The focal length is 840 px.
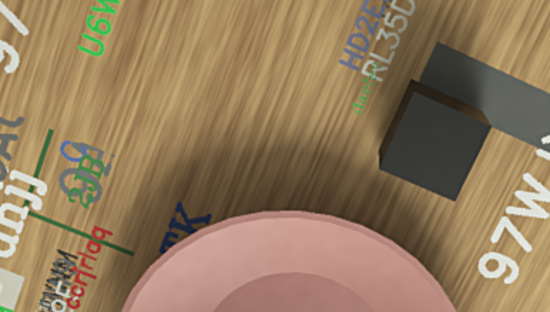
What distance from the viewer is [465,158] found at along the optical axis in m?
0.317

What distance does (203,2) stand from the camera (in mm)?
348

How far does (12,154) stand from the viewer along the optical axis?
0.373 meters

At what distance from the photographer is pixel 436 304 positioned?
13.60 inches

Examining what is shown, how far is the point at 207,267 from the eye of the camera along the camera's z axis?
361 millimetres

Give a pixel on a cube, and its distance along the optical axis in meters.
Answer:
[433, 140], 0.317 meters

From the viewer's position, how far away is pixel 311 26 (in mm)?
345

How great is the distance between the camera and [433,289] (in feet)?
1.123
